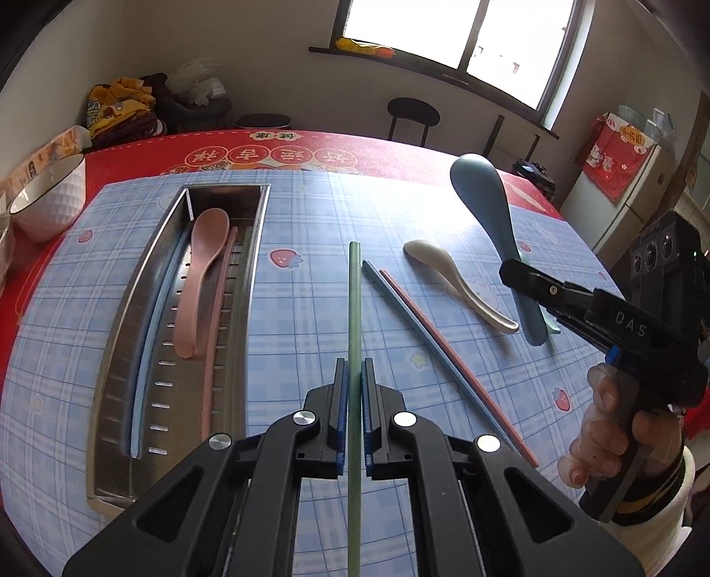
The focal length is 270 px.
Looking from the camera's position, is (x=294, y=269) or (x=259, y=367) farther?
(x=294, y=269)

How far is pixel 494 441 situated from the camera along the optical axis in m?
0.07

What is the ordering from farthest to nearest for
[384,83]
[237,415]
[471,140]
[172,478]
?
[471,140] → [384,83] → [237,415] → [172,478]

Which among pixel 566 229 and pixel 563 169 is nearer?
pixel 566 229

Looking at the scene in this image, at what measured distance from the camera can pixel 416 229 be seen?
31.2 centimetres

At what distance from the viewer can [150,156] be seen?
33.8 centimetres

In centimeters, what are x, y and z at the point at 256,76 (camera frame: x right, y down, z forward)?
(-39.9, -90.6, 81.1)

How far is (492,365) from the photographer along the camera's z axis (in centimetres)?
20.8

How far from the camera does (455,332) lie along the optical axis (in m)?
0.22

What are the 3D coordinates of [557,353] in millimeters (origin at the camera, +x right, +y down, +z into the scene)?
(223, 63, 232)

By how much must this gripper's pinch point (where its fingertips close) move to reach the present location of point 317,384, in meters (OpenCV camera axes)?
(-0.023, 0.024, 0.042)

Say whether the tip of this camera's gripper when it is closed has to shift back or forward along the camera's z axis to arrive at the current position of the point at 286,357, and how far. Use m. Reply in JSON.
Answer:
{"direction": "forward", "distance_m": 0.050}

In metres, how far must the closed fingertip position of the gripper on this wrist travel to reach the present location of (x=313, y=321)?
0.08

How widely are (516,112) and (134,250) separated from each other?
172.5 centimetres

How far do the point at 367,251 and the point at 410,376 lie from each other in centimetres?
13.1

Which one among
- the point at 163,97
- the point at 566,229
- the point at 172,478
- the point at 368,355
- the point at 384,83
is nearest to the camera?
the point at 172,478

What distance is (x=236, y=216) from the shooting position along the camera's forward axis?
25.8 centimetres

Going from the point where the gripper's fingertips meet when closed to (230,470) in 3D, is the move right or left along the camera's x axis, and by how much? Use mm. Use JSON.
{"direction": "left", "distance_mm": 34}

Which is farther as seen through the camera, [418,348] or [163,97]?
[163,97]

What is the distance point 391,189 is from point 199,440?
369mm

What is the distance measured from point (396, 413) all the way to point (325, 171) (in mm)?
363

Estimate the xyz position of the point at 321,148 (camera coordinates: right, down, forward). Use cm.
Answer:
(-5.4, -25.8, 42.9)

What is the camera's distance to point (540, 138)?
1.19m

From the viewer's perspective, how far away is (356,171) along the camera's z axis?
0.39 meters

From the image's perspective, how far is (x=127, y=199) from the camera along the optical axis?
25.4 cm

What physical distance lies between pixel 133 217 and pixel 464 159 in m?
0.34

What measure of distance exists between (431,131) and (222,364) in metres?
1.39
